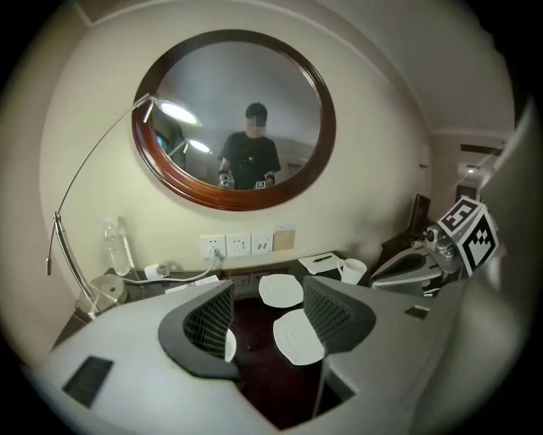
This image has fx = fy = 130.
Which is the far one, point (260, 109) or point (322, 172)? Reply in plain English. Point (322, 172) is the more distant one.
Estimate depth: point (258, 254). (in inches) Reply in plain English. Somewhere near 20.2 inches.
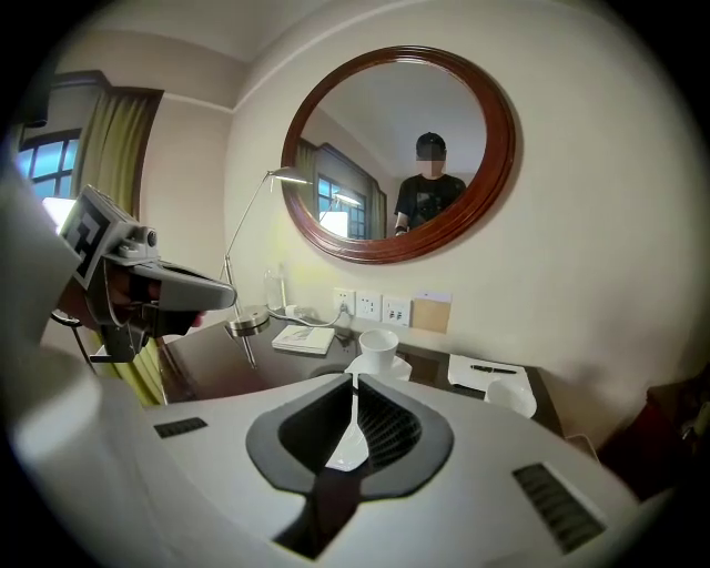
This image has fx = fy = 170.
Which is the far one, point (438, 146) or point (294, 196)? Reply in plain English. Point (294, 196) is the more distant one.
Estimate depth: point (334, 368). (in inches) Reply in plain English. Somewhere near 15.4 inches.
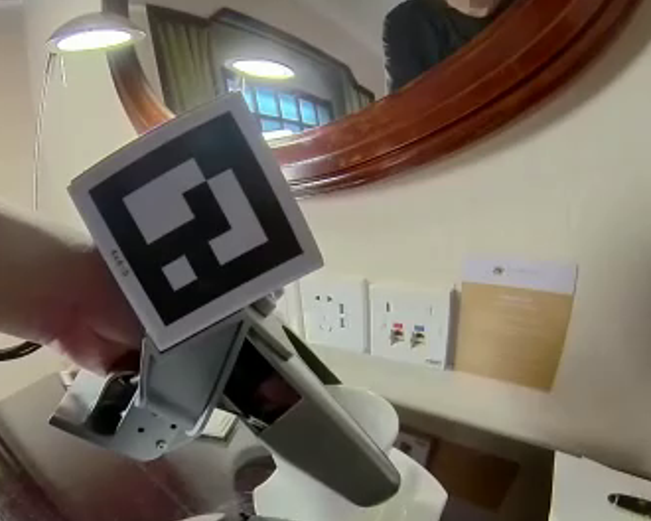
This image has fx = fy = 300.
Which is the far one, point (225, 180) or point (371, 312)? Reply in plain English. Point (371, 312) is the more distant one.
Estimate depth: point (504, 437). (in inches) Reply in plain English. Somewhere near 10.5 inches.
